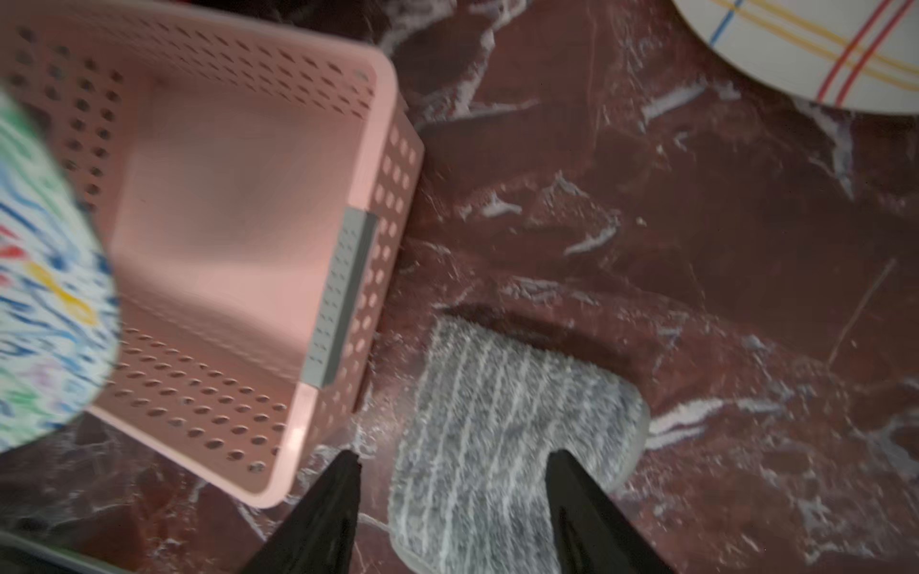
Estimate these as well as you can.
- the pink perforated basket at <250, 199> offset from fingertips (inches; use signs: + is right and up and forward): [-6, 1, 8]
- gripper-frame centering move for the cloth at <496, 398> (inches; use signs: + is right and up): [1, -2]
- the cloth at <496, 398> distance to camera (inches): 7
